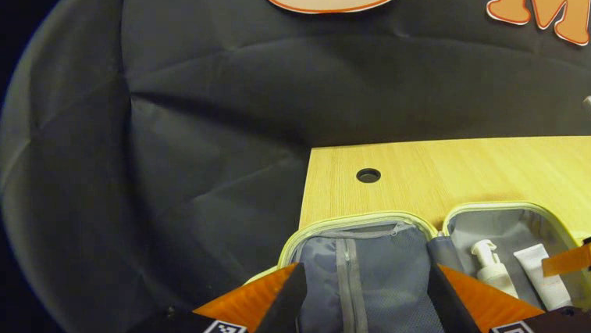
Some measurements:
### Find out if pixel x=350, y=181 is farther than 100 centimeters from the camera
nope

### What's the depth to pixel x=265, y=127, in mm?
It's roughly 638 millimeters from the lens.

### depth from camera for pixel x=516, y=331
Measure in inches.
Looks like 1.7 inches.

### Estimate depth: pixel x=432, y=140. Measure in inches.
It's about 23.9 inches away.

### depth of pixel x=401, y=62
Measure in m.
It's 0.465 meters away.

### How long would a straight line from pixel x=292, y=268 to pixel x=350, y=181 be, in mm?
Approximately 440 millimeters.

